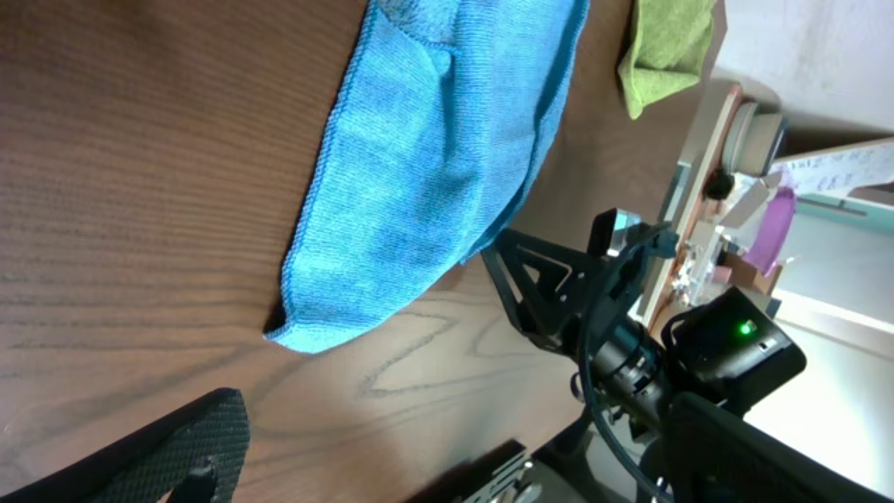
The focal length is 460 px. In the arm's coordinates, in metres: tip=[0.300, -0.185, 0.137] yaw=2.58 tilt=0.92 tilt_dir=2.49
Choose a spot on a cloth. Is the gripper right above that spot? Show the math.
Cloth: at (442, 126)
Spot straight below the gripper: (138, 218)
Gap right in the image ≈ 0.170 m
Gap up in the image ≈ 0.003 m
Image right, in the arm's axes = (cos(yaw), sin(yaw)) = (cos(2.58), sin(2.58)) = (-0.846, 0.533)
Image up, in the arm's axes = (-sin(yaw), cos(yaw)) = (-0.533, -0.846)
Move = gap right × image right + gap up × image up = 0.170 × (-0.846, 0.533) + 0.003 × (-0.533, -0.846) = (-0.145, 0.088) m
Goal = tip + move = (0.300, -0.185) + (-0.145, 0.088) = (0.155, -0.097) m
Distance to move = √((-0.145)² + 0.088²) = 0.170 m
Lined up (within 0.02 m)? 0.170 ≥ 0.02, so no
